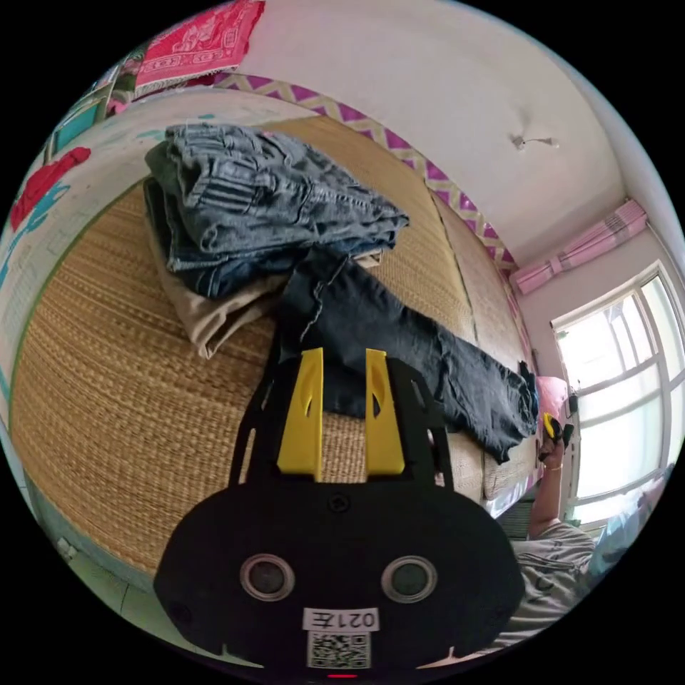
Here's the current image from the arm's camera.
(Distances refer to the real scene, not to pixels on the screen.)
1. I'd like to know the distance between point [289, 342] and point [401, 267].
54.4 cm.
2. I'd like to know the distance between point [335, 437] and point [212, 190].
44.6 cm.
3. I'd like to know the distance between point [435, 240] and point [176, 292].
128.4 cm.
